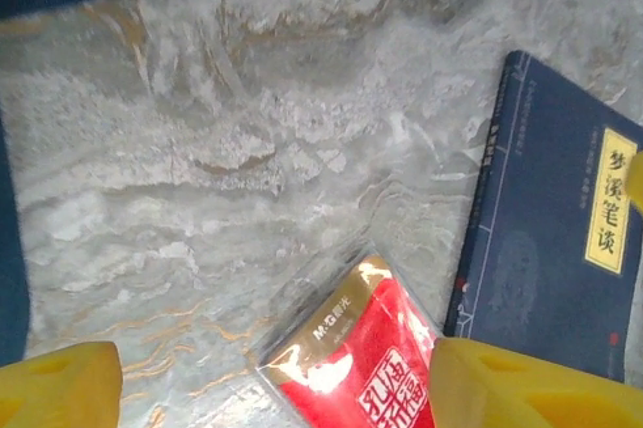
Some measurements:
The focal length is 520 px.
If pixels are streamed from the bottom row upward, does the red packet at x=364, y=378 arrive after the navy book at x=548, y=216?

no

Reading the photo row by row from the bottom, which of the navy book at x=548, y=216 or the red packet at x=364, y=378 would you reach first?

the red packet

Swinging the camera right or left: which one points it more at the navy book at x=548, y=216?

right

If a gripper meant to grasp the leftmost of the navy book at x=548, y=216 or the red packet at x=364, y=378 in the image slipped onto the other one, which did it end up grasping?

the navy book

